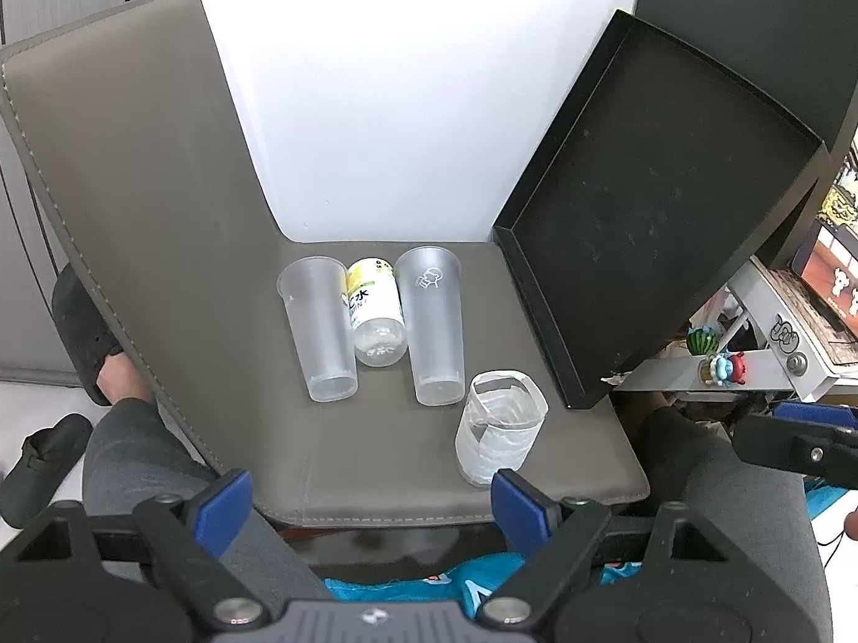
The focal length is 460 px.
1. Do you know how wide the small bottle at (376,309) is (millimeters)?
59 mm
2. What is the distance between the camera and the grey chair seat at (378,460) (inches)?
17.7 in
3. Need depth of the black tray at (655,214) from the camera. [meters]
0.423 m
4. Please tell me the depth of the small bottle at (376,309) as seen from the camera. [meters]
0.511 m
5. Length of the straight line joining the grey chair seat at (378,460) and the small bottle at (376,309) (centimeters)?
16.7 cm
